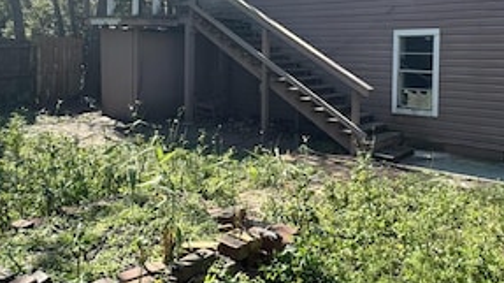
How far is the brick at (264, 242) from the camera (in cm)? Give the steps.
Edge pixels: (249, 236), (282, 236)
Physical size ≈ 24.2 cm
Apparent size = 282 - 249 = 33 px
Focal length ≈ 490 px
Depth = focal length * physical size / apparent size = 490 * 24.2 / 33 = 359.3 cm
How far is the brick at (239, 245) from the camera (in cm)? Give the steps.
Edge pixels: (217, 246), (260, 246)
Physical size ≈ 29.1 cm
Apparent size = 260 - 217 = 43 px
Depth = focal length * physical size / apparent size = 490 * 29.1 / 43 = 331.6 cm
